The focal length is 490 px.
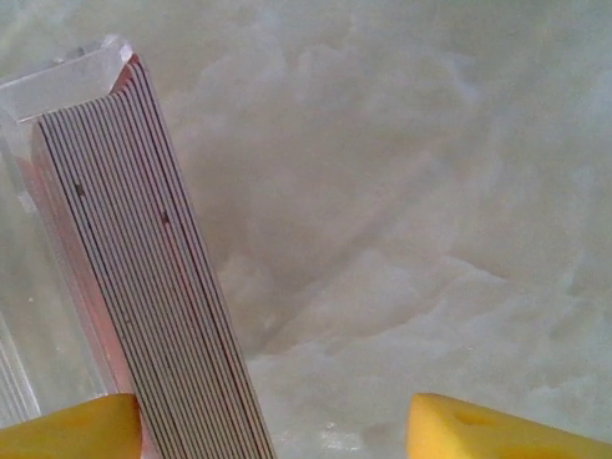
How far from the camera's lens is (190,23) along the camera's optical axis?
0.15 meters

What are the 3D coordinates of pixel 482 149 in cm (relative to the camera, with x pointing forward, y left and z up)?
(16.5, -5.8, 2.6)

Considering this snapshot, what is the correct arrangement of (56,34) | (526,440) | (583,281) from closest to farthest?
(526,440), (56,34), (583,281)

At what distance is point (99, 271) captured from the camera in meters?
0.08

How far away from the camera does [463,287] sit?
171 millimetres

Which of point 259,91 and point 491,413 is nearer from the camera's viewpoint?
point 491,413

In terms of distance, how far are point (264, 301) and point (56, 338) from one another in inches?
2.91

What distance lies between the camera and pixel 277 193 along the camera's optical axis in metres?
0.16

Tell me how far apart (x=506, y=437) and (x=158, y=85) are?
0.447ft

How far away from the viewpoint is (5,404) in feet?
0.54

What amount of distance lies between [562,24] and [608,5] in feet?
0.05

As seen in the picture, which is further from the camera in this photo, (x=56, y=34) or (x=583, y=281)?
(x=583, y=281)

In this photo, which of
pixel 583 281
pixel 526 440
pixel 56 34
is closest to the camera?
pixel 526 440

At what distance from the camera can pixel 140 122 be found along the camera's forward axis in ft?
0.27

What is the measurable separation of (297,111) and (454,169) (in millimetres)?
55

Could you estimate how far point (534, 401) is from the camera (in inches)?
7.04

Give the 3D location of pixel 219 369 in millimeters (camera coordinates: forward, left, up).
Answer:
(88, 16, -25)

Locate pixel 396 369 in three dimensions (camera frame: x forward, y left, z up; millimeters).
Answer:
(174, -32, -49)

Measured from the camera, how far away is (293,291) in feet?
0.55

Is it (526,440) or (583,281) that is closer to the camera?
(526,440)

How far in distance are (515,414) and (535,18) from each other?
0.14 m

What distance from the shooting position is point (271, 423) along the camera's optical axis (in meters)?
0.17

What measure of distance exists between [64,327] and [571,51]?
19.2 cm
